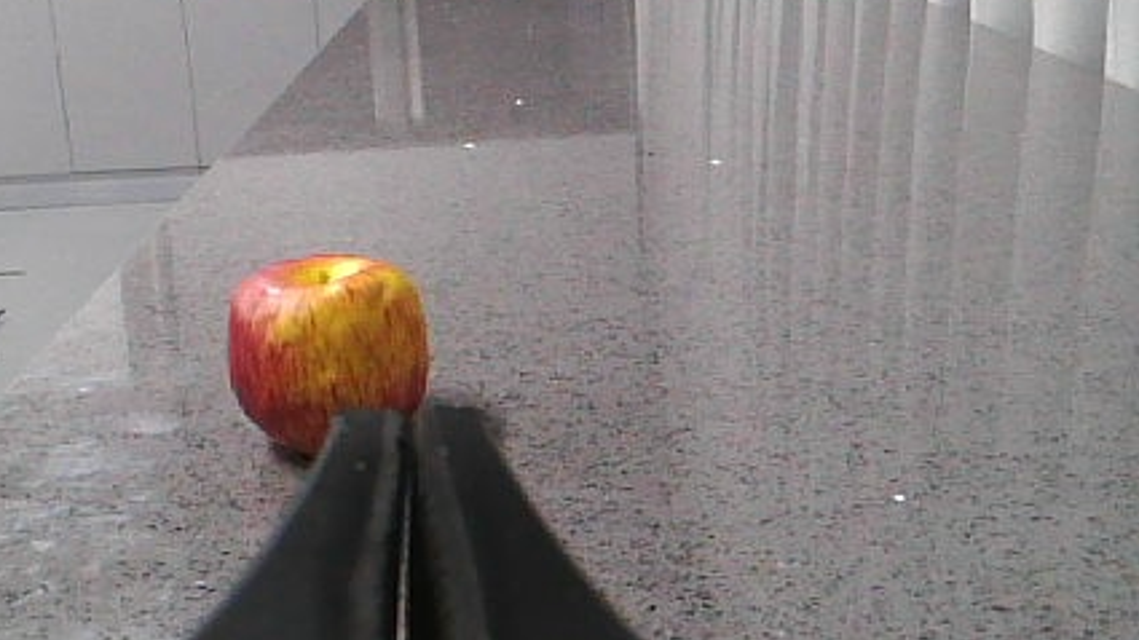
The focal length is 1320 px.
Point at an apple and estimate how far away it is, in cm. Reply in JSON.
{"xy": [330, 349], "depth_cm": 44.1}
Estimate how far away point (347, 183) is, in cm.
84.2
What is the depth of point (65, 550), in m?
0.41
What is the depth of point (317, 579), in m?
0.09
